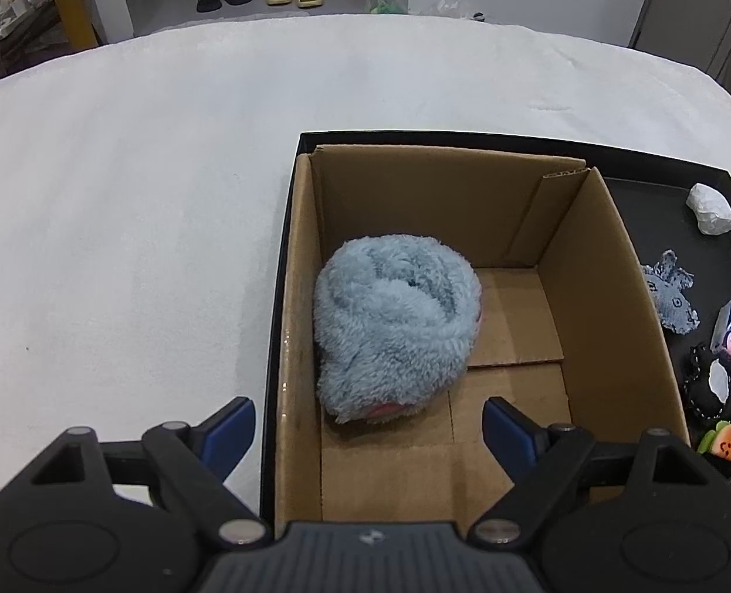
Q1. Taking 90 centimetres as the threshold, is point x=702, y=132 beyond it from the camera? (yes/no)
A1. no

Q2. Of point x=41, y=375 and point x=250, y=81, which sits deeper in the scene?
A2. point x=250, y=81

Q3. I'm wondering how far point x=237, y=125 is from point x=250, y=81. Report lengths in cm. No need to be exact. Write numbers in words.
A3. eight centimetres

Q4. Depth-wise, point x=209, y=288 or point x=348, y=181: which comes first?
A4. point x=348, y=181

Q5. Which is closer: point x=202, y=275, point x=237, y=125?
A5. point x=202, y=275

